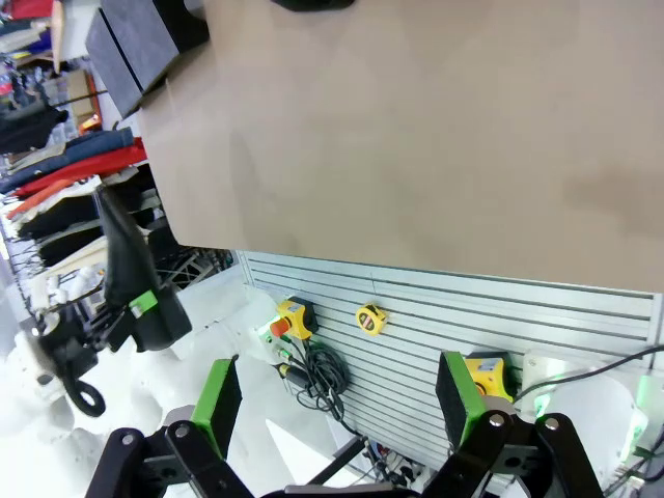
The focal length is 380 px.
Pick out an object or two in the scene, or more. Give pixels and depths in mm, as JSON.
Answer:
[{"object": "slatted panel", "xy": [436, 312], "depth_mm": 607}, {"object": "stand", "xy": [140, 43], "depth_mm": 538}]

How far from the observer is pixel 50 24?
256.5 centimetres

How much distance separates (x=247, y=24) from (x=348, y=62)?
0.640ft

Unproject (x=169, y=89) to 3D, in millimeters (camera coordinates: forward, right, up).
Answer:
(693, -344, 350)

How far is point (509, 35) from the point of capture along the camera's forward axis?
24.0 centimetres

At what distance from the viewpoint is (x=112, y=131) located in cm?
155.3

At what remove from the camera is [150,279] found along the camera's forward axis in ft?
1.669

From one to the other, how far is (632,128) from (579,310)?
0.948 feet

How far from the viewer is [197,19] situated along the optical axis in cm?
50.3

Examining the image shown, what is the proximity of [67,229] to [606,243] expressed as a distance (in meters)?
1.932

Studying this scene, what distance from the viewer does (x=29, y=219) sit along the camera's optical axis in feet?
4.258

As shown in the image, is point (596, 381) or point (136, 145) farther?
point (136, 145)

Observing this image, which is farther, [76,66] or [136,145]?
[76,66]

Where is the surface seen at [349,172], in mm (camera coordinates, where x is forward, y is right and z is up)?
(434, 20, 97)

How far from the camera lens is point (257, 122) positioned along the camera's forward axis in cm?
52.2

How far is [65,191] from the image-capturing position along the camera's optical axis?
4.583ft

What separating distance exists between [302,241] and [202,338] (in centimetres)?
48.8

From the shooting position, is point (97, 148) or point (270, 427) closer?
point (270, 427)
